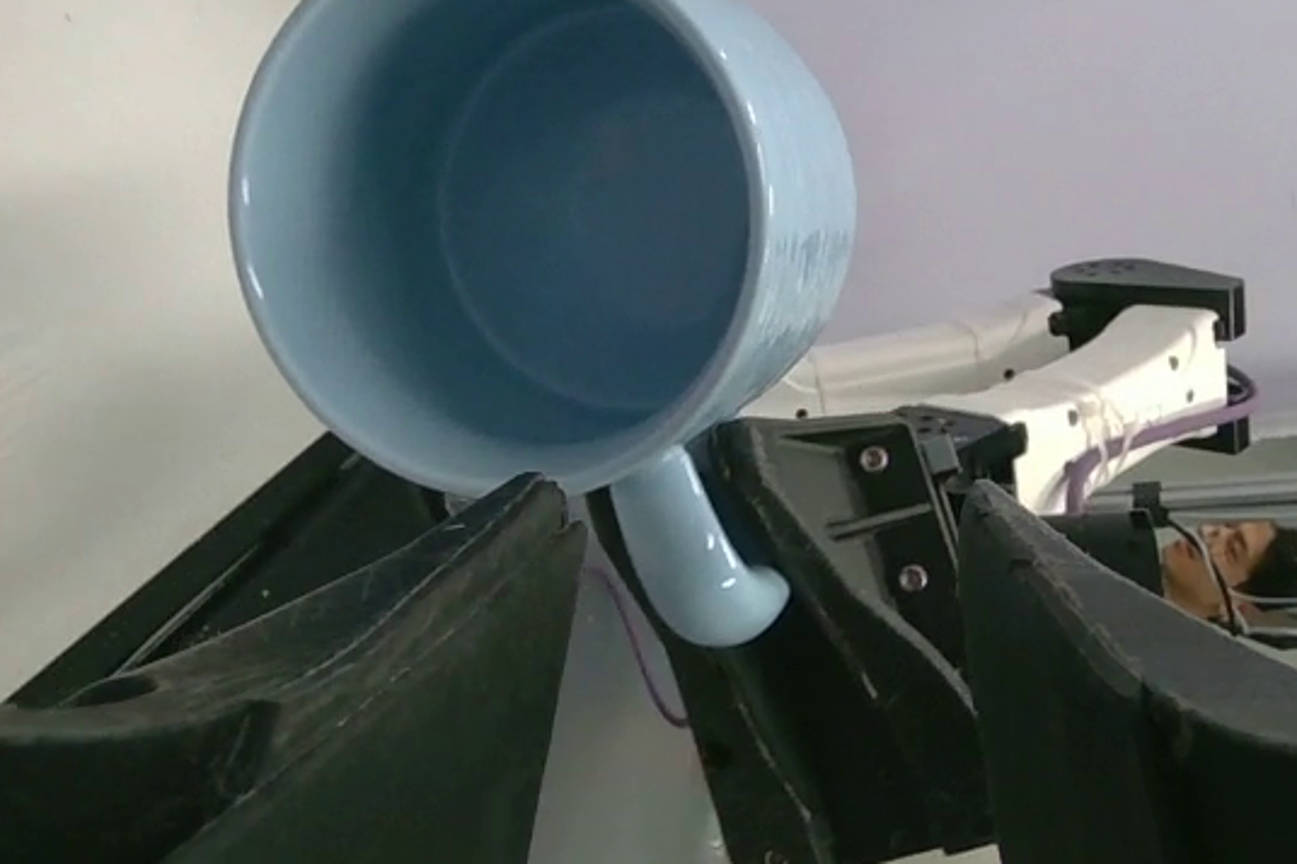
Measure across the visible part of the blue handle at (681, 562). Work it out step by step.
True span ≈ 1.8 cm
Edge pixels: (644, 591), (723, 531)
Apparent span = √((723 − 644)² + (591 − 531)²) = 99 px
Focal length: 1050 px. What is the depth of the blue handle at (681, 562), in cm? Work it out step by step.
Distance = focal length × true span / apparent span = 1050 × 1.8 / 99 = 19.1 cm
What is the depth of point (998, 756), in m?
0.114
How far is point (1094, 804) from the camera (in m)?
0.076
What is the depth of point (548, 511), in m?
0.131
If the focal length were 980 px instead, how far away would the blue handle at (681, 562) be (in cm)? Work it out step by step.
Distance = focal length × true span / apparent span = 980 × 1.8 / 99 = 17.8 cm
